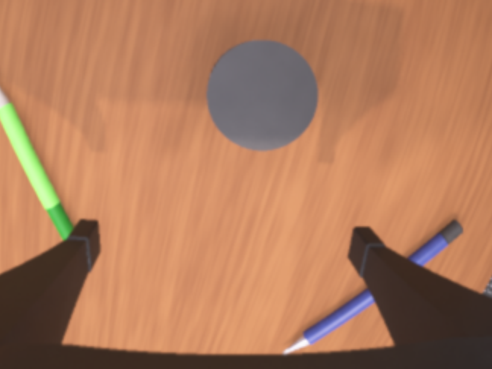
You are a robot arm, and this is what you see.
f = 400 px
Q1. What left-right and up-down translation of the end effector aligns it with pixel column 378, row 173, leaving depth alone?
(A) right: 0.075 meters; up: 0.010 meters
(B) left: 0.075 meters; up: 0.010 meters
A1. (A)

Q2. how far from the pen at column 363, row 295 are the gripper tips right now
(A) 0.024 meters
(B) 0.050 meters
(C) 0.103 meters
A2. (C)

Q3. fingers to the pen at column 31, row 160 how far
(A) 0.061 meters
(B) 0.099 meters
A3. (B)

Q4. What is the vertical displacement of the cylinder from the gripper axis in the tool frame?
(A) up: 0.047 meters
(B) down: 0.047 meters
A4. (A)

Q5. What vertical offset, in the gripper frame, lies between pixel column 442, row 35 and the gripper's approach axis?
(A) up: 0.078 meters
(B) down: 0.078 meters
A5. (A)

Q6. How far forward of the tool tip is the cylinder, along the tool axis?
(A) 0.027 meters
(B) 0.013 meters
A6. (A)

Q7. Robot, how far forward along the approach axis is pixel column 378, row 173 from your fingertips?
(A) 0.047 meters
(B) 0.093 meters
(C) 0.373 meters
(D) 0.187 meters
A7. (A)

